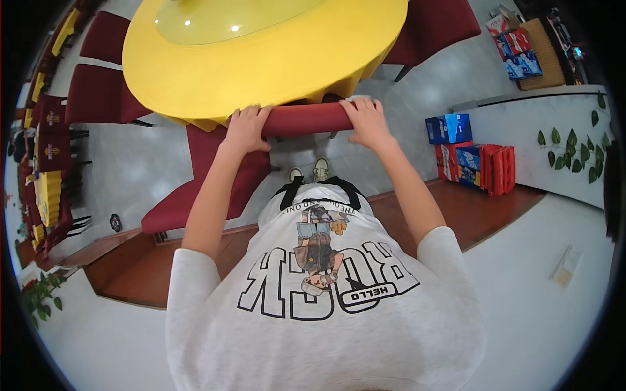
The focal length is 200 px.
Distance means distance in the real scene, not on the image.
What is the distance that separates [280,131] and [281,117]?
34 millimetres

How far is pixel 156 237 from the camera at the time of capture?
1.45 meters

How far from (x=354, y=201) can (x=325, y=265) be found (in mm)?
282

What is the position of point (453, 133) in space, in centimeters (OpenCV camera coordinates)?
(102.9, -43.4, 117.7)

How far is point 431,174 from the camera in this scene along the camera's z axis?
1.54 meters

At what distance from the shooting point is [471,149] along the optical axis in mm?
1013

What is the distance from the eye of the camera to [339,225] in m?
0.34

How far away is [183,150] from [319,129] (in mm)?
1366

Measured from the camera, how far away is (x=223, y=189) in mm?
356

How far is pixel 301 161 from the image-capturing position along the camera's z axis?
4.717 feet

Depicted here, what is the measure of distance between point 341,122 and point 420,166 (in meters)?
1.32

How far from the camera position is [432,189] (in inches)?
56.08

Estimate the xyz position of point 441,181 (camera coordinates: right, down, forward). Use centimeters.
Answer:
(105.5, -8.6, 142.3)

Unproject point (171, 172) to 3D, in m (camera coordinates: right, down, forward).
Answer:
(-1.182, -0.160, 1.346)

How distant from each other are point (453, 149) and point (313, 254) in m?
1.49

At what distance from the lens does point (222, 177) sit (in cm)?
35.3

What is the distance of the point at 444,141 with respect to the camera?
4.170 feet

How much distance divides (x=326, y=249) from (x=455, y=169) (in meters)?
1.46
